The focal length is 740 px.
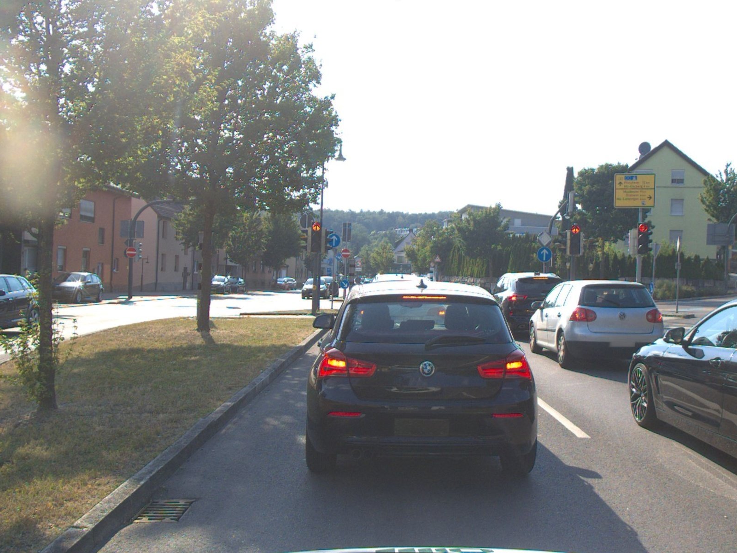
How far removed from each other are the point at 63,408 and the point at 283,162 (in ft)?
34.0

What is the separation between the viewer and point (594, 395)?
959 centimetres

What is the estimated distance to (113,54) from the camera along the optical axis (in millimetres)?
6202

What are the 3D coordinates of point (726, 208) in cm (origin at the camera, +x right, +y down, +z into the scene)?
(2801, -508, 5732)

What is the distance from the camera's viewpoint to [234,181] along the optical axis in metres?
16.0

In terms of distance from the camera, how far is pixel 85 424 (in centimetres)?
676

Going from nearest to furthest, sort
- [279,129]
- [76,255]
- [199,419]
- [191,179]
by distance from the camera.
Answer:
[199,419], [279,129], [191,179], [76,255]

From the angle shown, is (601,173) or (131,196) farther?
(601,173)

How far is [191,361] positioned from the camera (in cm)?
1214

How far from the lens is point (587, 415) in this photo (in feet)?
27.1

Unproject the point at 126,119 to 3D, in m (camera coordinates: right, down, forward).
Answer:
(-2.18, -1.35, 6.78)

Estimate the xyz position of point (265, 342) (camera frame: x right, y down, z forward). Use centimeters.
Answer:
(-211, 128, 1538)

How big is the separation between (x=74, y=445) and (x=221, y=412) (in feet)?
5.44

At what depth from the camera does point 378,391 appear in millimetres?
5079

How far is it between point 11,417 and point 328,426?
12.7ft

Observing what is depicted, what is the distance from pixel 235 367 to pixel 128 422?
168 inches

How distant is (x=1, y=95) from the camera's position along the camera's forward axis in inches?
247

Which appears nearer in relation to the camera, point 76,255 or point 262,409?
point 262,409

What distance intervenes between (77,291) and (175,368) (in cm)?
2806

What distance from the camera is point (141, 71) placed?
6.97 metres

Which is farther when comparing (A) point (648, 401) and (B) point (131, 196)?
(B) point (131, 196)

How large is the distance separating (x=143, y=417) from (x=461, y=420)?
359cm

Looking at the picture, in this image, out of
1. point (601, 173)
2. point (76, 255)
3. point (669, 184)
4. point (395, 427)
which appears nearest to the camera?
point (395, 427)
